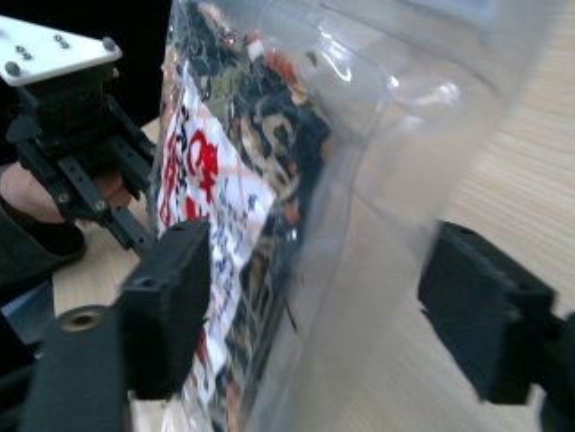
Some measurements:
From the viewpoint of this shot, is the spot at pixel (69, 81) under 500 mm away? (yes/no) Yes.
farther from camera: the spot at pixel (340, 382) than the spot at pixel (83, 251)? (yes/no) No.
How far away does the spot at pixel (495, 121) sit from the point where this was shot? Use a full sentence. The picture puts the spot at pixel (495, 121) at a depth of 281 mm.
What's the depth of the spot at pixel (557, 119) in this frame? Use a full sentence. Seen from the camera, the spot at pixel (557, 119) lies at a depth of 274 mm.
